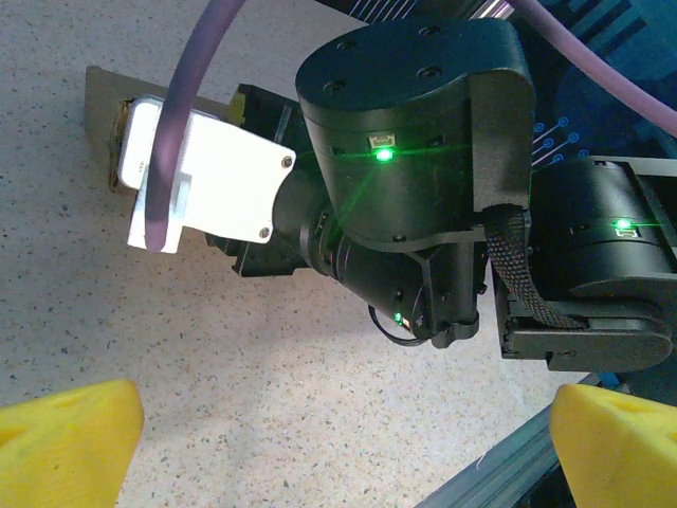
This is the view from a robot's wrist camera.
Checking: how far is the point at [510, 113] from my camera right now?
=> 11.4 cm
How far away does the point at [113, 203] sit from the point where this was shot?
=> 31.8 cm
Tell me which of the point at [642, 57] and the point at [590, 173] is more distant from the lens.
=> the point at [642, 57]
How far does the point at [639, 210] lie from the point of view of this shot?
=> 15.4 cm
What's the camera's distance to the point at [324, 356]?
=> 36.8 cm
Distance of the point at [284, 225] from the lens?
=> 21.6 cm
